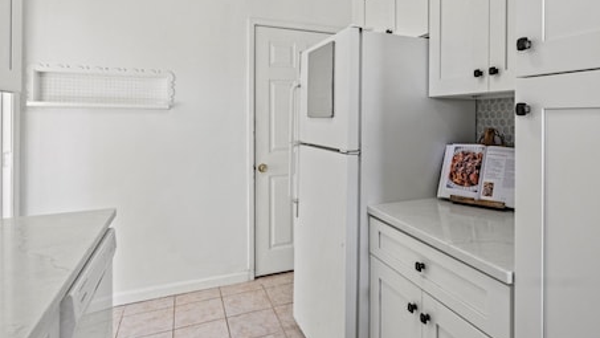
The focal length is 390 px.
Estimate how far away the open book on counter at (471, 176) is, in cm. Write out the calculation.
Opposite edges: (440, 175), (515, 175)
Physical size ~ 33.9 cm
Size in pixels = 515 - 440 = 75 px
Distance = focal length * physical size / size in pixels = 390 * 33.9 / 75 = 176.3 cm
